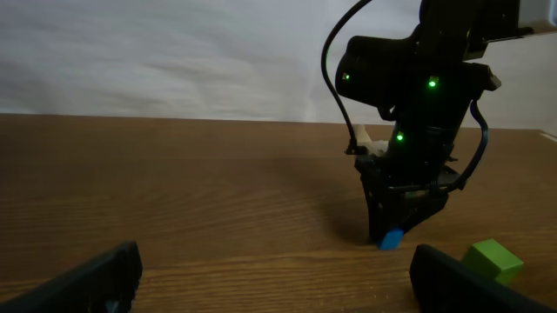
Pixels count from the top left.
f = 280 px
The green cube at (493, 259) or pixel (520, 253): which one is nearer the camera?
green cube at (493, 259)
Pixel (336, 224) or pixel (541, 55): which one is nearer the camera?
pixel (336, 224)
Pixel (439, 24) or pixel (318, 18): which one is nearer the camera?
pixel (439, 24)
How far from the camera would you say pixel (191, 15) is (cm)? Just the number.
52.1
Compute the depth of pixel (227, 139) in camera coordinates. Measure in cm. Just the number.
55.8
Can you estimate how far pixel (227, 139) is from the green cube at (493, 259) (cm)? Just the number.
44.0
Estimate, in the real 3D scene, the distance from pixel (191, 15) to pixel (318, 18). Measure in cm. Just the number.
25.1
